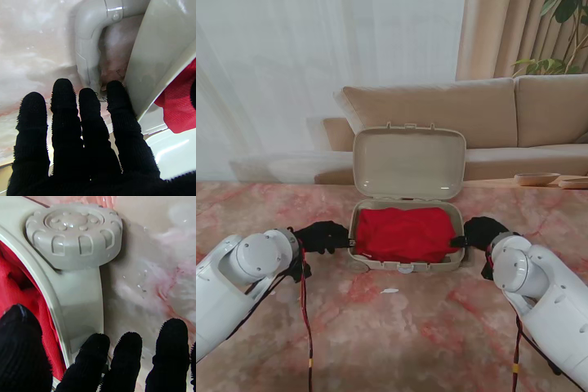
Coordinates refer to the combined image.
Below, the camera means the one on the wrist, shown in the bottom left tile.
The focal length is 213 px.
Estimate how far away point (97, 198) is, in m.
0.140
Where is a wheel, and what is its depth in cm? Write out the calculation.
Pixel: (73, 234)
Endpoints: (26, 236), (122, 236)
Span in the image = 122 − 26 = 96 px
Physical span ≈ 5.6 cm
Depth = focal length × physical span / span in the image = 213 × 5.6 / 96 = 12.4 cm
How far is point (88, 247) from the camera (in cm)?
11.6
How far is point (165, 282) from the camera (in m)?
0.140
